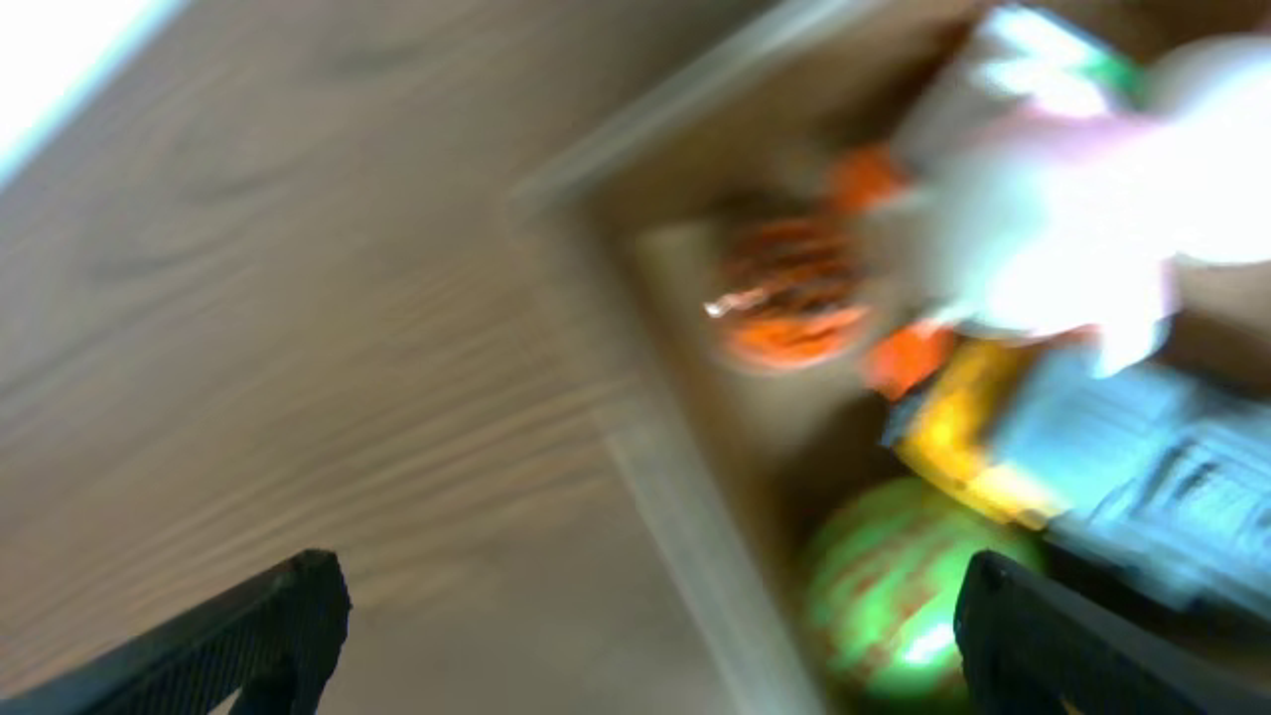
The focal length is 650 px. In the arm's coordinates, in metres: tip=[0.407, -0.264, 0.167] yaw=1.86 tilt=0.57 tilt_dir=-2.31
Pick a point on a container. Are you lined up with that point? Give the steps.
Container: pixel (747, 449)
Going straight down, the gripper lands at: (774, 454)
Gap right in the image ≈ -0.011 m
Gap up in the image ≈ 0.001 m
Image right, in the arm's axes = (cos(yaw), sin(yaw)) = (cos(1.86), sin(1.86)) = (-0.285, 0.958)
Image up, in the arm's axes = (-sin(yaw), cos(yaw)) = (-0.958, -0.285)
Move = gap right × image right + gap up × image up = -0.011 × (-0.285, 0.958) + 0.001 × (-0.958, -0.285) = (0.002, -0.011) m
Goal = tip + move = (0.407, -0.264) + (0.002, -0.011) = (0.409, -0.275) m
Length of the move = √(0.002² + (-0.011)²) = 0.011 m
Lined up (within 0.02 m)? 0.011 < 0.02, so yes
